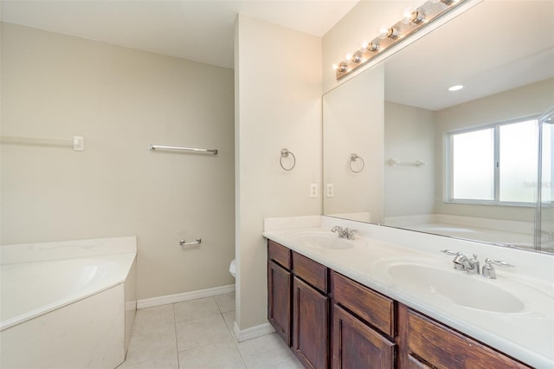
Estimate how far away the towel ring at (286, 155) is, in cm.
197.9
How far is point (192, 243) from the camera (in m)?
2.492
